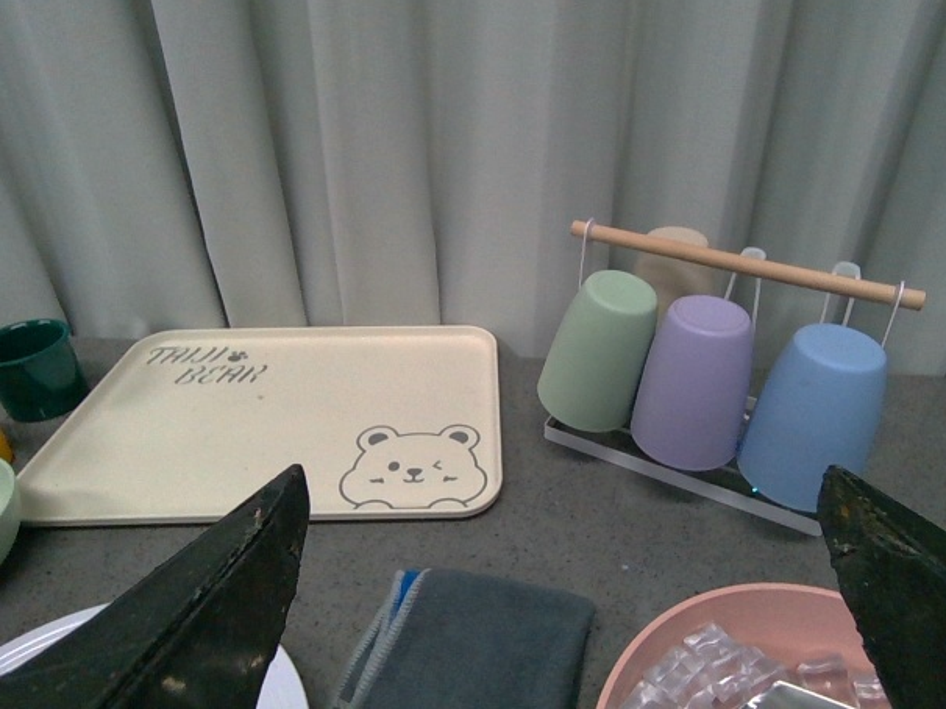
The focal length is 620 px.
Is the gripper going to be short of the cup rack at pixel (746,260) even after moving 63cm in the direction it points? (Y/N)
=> N
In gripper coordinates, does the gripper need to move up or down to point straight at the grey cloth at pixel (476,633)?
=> down
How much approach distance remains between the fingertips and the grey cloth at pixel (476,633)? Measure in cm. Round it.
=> 15cm
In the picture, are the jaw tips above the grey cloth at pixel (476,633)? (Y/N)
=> Y
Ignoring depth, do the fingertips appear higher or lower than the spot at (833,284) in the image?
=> lower
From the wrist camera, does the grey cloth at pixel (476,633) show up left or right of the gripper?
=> left
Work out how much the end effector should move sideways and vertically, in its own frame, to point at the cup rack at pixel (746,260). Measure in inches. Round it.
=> right by 7in, down by 5in
